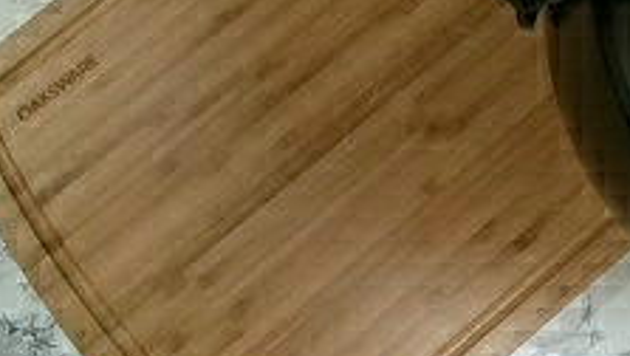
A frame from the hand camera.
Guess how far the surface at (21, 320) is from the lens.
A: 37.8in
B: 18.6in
B
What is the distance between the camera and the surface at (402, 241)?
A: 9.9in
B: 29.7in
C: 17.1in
C
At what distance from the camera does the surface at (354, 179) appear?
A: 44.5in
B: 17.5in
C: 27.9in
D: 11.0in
B
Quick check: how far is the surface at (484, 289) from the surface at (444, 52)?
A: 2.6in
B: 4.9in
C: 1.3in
B
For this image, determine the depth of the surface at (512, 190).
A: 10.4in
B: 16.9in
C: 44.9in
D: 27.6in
B
